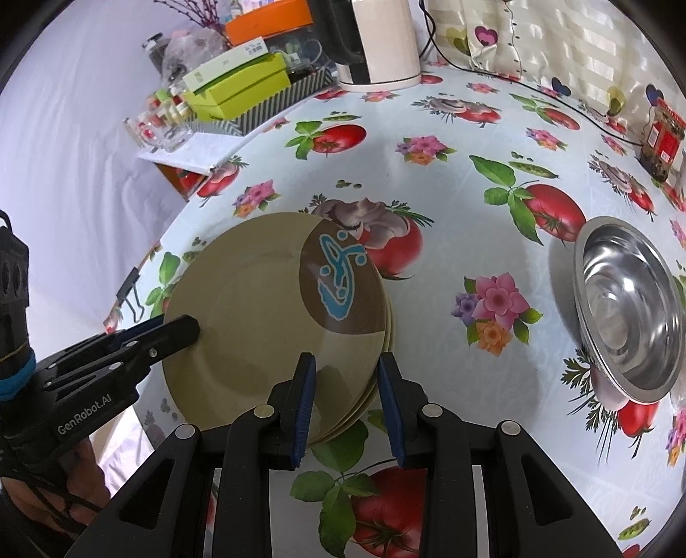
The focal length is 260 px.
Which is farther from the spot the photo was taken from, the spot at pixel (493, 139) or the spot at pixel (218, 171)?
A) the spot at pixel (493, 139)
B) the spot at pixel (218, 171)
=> B)
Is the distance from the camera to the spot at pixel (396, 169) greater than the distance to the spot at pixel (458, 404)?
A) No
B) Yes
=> B)
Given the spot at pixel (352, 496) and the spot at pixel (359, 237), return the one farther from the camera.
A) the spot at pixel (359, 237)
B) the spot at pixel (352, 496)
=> A)
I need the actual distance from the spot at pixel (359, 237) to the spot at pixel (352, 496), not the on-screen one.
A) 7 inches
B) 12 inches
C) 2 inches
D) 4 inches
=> A)
